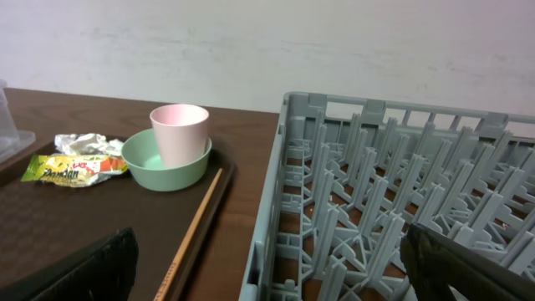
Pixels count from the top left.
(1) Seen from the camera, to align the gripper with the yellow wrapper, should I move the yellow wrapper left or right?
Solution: right
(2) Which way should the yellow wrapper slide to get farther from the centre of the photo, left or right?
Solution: left
